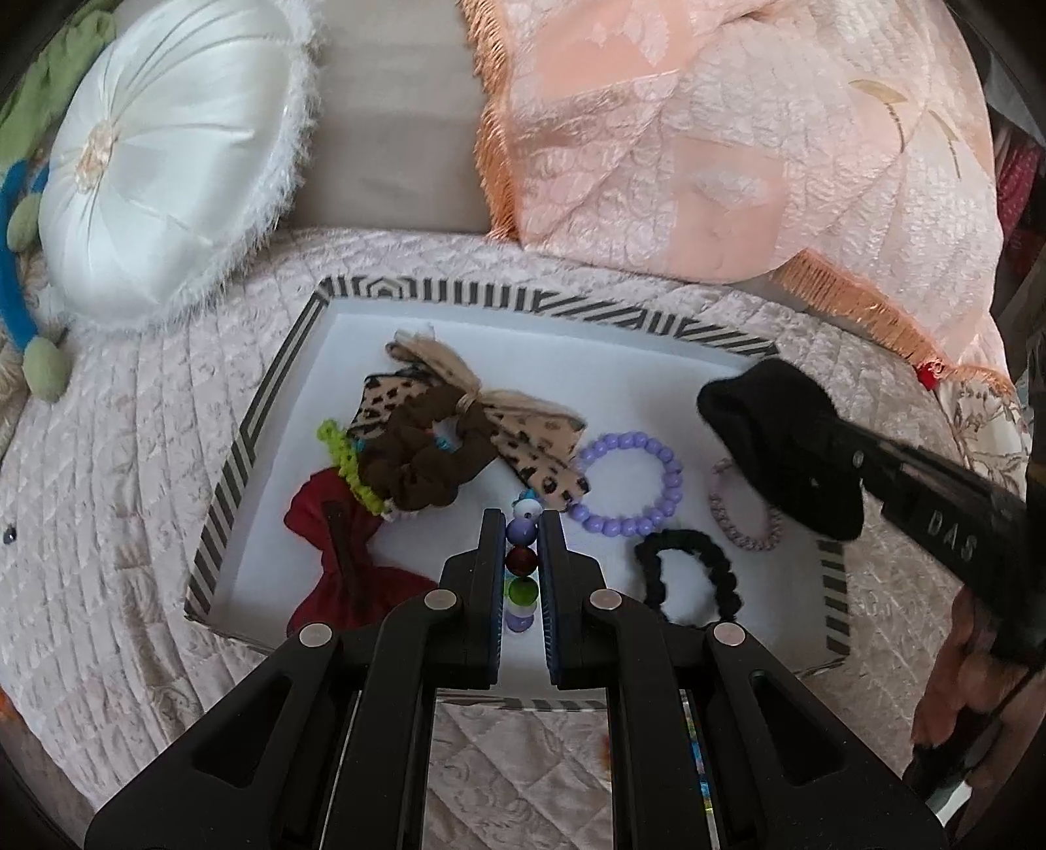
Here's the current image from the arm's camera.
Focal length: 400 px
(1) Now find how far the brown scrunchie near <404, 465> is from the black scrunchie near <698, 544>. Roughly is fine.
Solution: 15 cm.
